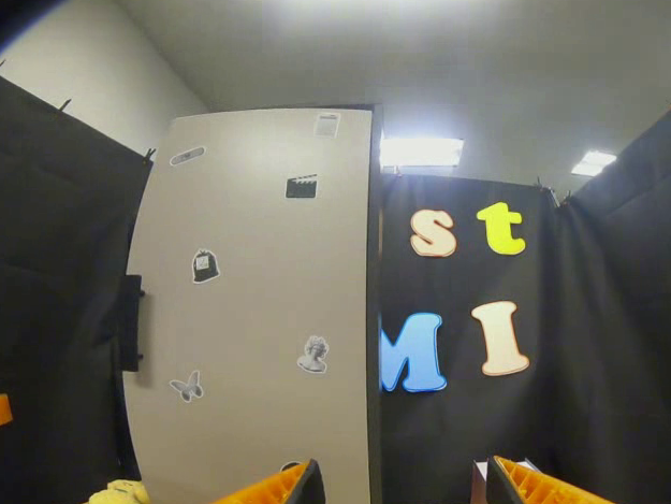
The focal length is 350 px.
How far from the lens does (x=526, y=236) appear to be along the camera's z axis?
4.127 ft

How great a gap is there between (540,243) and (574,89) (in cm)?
179.2

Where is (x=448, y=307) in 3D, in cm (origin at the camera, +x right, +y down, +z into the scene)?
(38.5, 21.3, 112.1)

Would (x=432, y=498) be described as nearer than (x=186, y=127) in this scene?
No

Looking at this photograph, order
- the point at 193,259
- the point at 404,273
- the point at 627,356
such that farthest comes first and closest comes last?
the point at 404,273 > the point at 627,356 > the point at 193,259

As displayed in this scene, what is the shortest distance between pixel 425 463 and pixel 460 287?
70.0 cm

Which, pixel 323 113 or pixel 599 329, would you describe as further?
pixel 599 329

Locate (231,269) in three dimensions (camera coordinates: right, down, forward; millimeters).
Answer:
(-127, 20, 408)

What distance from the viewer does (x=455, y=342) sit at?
1049mm

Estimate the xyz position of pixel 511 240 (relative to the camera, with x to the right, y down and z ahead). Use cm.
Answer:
(69.6, -7.4, 125.6)

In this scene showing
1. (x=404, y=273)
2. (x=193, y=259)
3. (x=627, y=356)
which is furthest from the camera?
(x=404, y=273)

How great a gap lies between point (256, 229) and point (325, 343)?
0.178 m

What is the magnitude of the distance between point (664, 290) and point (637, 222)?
273mm

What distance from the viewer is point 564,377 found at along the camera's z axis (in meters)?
0.871

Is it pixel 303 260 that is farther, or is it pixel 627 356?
pixel 627 356

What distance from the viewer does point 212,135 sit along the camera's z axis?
18.46 inches

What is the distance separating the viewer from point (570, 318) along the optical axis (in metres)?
0.967

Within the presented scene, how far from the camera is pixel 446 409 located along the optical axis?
931mm

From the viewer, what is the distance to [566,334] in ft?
3.106

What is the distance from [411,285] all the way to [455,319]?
0.207 metres

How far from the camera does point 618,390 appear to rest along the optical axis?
672 millimetres

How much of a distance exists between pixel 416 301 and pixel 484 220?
1.672 feet

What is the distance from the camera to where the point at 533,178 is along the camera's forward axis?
1541 millimetres
